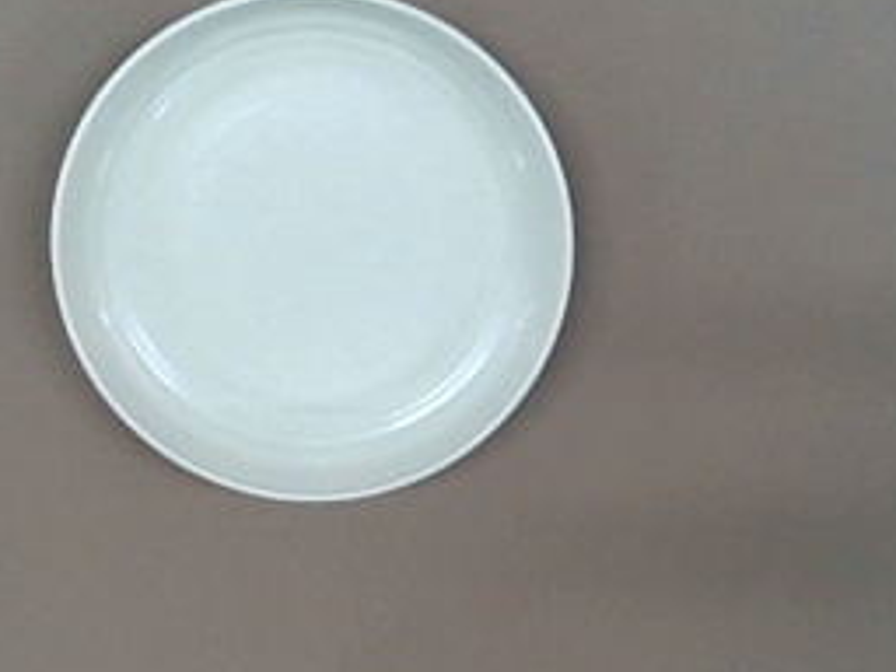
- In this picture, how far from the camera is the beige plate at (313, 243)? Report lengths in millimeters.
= 536
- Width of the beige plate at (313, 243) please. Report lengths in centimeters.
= 19.9
